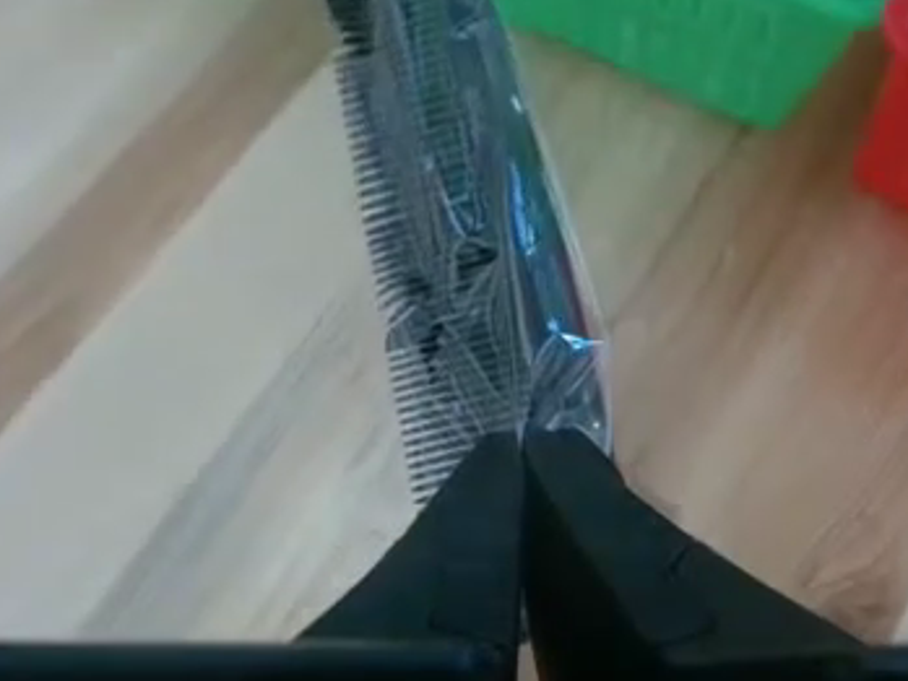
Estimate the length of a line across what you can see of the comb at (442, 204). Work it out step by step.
Real span ≈ 2.9 cm
Opposite edges: (363, 219), (548, 185)
Apparent span = √((548 - 363)² + (219 - 185)²) = 188 px
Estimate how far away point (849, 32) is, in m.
0.144
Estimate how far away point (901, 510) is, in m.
0.165
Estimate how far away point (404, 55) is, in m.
0.138
